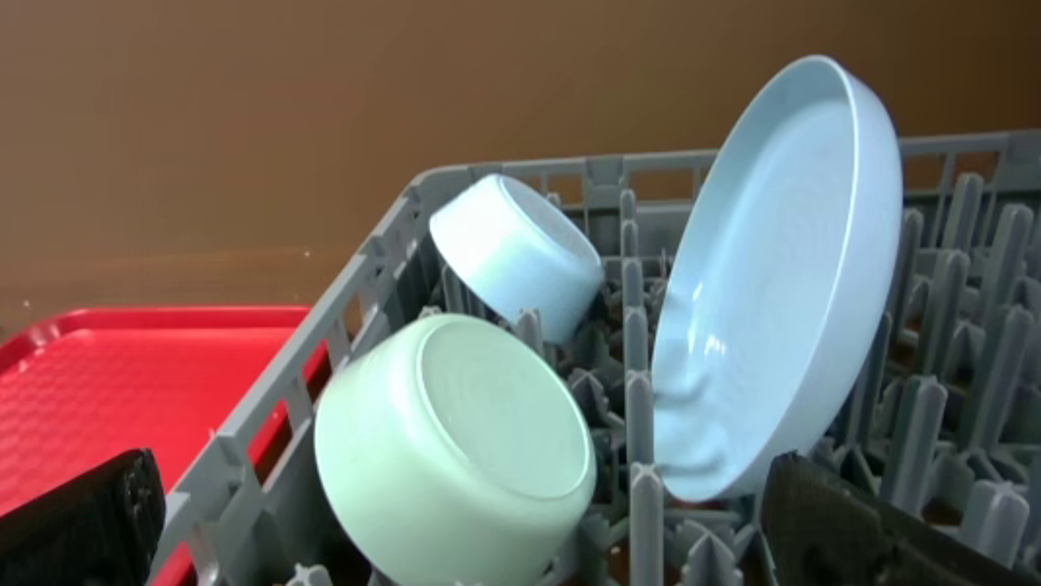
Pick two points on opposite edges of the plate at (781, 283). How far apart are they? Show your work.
Physical size ≈ 16.5 cm
Edge pixels: (697, 501), (855, 80)
Size in pixels = √((855 − 697)² + (501 − 80)²) = 450 px
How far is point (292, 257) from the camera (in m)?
0.651
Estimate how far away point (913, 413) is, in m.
0.238
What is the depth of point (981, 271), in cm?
41.5
